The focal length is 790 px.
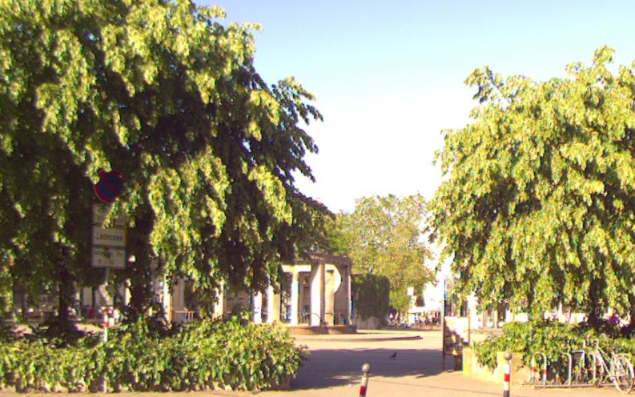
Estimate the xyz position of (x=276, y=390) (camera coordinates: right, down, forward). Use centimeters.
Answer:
(-69, 312, 1325)

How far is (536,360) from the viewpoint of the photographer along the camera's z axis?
50.2ft

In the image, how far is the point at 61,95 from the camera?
12.8m

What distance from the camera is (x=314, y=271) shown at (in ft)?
115

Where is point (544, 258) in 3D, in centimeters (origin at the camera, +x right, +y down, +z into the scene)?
(461, 113, 1558)

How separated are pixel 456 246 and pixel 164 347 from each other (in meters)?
6.63

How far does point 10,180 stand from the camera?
510 inches

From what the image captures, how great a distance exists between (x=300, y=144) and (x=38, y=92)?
4838 millimetres

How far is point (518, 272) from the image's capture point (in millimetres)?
16416

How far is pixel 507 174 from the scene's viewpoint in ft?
54.0

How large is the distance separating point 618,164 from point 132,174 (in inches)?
361

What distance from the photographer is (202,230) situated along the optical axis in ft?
47.2

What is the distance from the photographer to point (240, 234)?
545 inches

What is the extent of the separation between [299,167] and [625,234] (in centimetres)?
664

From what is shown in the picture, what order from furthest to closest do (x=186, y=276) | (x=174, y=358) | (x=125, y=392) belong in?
(x=186, y=276) → (x=174, y=358) → (x=125, y=392)

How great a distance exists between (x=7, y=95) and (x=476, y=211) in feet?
30.4

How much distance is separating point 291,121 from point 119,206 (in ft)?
12.0

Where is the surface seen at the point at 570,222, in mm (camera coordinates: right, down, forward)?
(5069, 449, 15429)

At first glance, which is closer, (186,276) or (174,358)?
(174,358)

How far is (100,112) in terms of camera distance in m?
13.5

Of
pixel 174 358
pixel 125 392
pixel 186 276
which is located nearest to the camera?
pixel 125 392

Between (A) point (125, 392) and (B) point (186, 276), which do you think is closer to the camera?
(A) point (125, 392)

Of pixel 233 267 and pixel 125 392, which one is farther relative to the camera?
pixel 233 267
